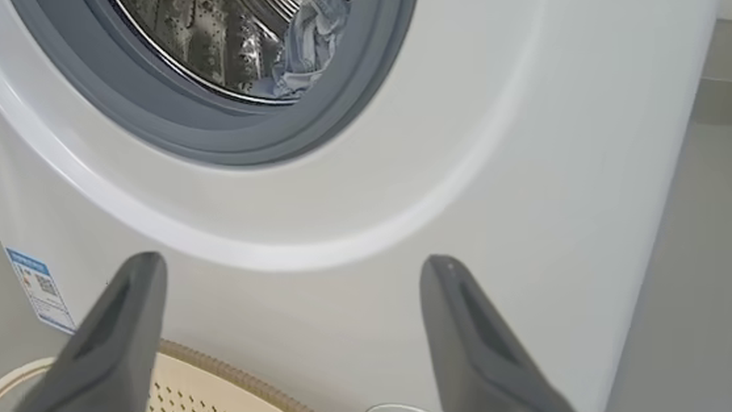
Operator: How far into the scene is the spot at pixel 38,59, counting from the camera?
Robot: 0.453 metres.
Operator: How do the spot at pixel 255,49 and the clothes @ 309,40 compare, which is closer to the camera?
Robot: The clothes @ 309,40.
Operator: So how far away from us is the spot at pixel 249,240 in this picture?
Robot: 0.463 metres.
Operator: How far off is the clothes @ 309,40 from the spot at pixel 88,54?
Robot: 0.167 metres.
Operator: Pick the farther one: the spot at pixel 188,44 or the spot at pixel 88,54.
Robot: The spot at pixel 188,44.
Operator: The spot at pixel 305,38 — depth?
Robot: 0.492 metres.
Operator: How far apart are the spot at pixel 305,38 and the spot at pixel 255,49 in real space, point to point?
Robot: 0.106 metres.
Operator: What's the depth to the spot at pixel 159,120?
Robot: 0.441 metres.
